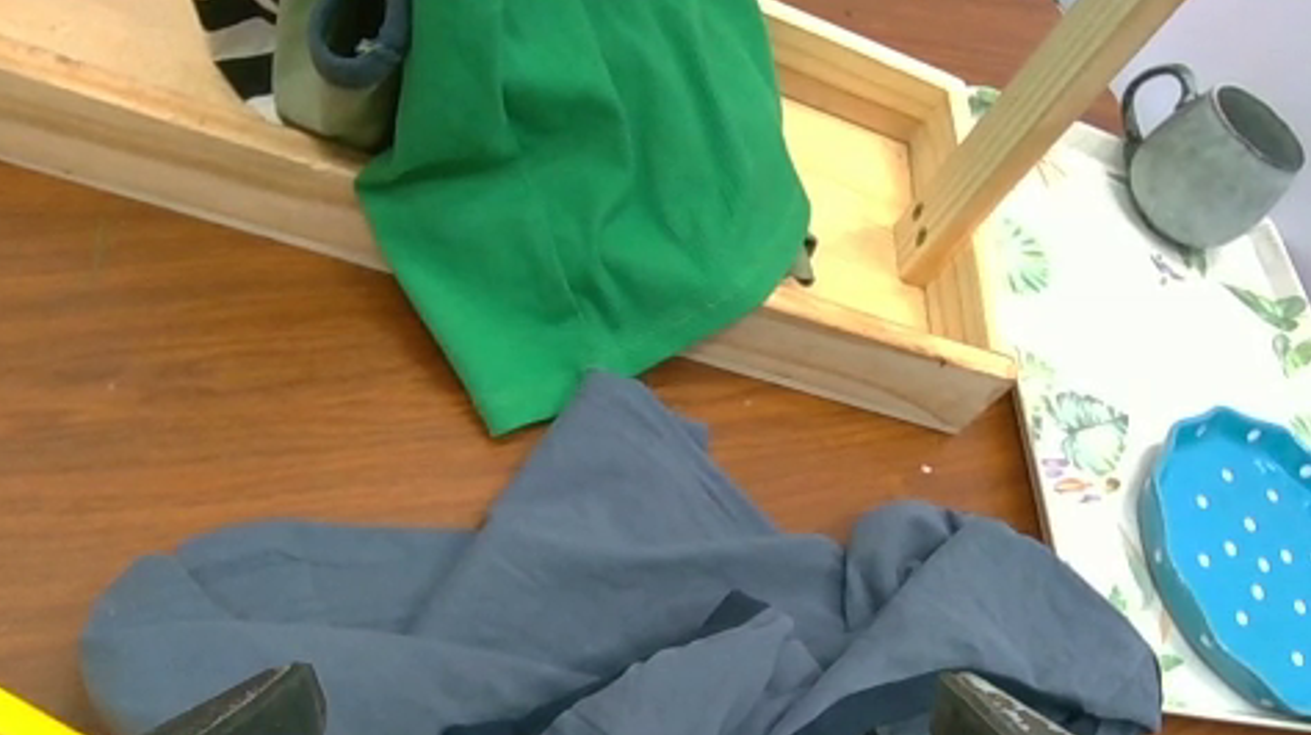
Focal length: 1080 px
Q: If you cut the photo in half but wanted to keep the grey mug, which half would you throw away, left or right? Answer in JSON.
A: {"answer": "left"}
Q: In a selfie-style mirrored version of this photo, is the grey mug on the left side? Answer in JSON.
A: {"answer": "yes"}
